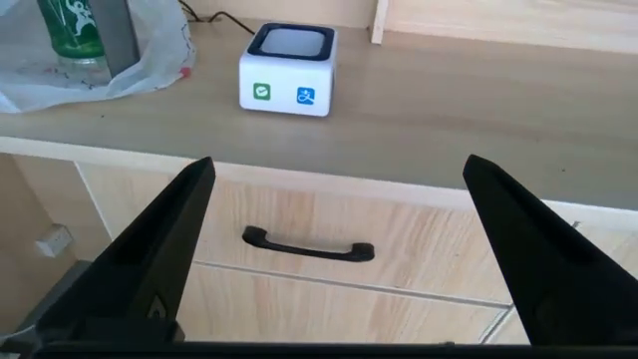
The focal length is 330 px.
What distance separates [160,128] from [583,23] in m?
0.785

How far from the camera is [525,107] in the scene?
0.431 m

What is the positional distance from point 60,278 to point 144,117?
1.253 metres

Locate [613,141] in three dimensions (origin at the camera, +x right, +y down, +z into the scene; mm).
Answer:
(339, -48, 376)

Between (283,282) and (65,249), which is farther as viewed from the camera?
(65,249)

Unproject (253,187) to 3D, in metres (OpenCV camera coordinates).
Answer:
(-0.060, 0.005, 0.307)

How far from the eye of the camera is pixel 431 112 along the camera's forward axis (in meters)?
0.398

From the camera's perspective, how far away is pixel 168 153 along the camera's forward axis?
30.1cm

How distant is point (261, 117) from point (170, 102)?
107 millimetres

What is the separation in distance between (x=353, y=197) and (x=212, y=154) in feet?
0.447

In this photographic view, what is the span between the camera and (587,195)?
0.969 feet

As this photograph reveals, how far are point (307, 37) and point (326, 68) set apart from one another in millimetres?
77

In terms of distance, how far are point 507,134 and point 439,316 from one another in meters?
0.246

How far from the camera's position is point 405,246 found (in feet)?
1.128

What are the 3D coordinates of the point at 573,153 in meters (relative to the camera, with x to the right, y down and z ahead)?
(0.273, -0.032, 0.349)

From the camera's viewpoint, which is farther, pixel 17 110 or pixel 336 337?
pixel 336 337

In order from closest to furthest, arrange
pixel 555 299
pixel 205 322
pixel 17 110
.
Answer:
pixel 555 299, pixel 17 110, pixel 205 322

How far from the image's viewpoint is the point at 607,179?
1.040 ft

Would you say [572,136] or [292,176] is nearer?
[292,176]

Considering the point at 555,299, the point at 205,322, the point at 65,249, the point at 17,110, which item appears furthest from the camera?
the point at 65,249

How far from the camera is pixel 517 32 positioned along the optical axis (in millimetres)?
656

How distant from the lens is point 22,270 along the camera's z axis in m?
1.090

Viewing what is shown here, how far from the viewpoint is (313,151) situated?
1.042 ft
